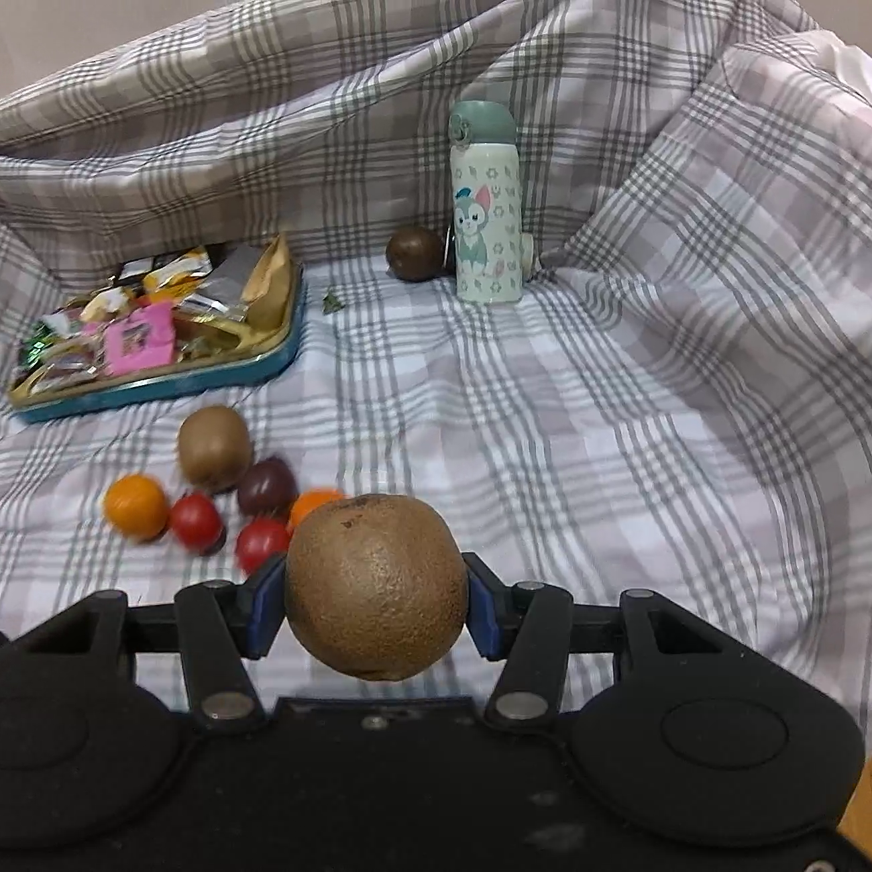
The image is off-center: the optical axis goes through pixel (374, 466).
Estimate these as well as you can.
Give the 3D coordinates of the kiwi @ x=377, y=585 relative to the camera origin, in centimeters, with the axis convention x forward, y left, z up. (10.6, 0.0, -3.1)
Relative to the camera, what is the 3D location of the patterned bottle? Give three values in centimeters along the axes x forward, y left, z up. (38.4, -9.2, 24.3)
